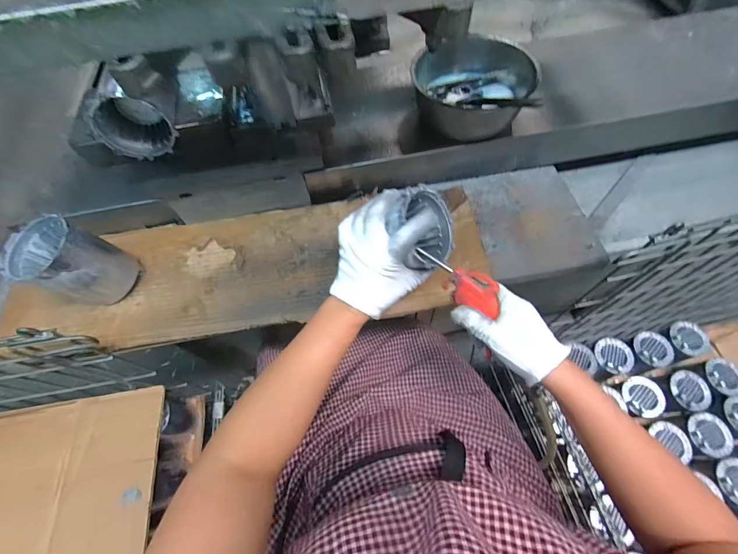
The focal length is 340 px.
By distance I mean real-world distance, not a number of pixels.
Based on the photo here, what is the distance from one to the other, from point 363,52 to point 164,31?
715 mm

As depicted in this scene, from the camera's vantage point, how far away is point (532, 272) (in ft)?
1.663

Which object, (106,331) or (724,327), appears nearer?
(106,331)

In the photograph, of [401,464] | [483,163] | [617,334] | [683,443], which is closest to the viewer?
[401,464]

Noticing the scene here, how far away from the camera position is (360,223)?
0.408 metres

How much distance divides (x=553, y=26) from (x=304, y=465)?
115.5 centimetres

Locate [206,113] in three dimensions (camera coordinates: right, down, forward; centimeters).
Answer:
(-22.9, -23.1, 48.5)

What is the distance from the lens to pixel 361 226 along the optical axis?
0.404 m

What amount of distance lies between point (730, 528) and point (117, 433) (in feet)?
2.527

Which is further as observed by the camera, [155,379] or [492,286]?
[155,379]

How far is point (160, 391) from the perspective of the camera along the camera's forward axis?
0.587 m

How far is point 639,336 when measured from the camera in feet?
2.800

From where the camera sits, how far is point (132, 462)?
0.549 m

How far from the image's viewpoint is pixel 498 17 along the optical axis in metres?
0.939

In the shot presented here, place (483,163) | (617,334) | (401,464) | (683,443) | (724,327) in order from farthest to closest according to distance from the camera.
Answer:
1. (724,327)
2. (617,334)
3. (683,443)
4. (483,163)
5. (401,464)

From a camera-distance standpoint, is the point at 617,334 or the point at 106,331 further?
the point at 617,334

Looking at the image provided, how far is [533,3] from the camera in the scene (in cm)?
94.5

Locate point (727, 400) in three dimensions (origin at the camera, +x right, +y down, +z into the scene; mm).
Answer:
(797, 275, 761)

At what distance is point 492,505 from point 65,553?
639 millimetres

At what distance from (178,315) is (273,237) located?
179 millimetres

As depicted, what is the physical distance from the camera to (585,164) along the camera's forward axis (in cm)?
66.6

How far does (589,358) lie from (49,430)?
1.110 meters

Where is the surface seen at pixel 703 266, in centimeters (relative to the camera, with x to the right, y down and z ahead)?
(55.7, -1.8, 57.0)
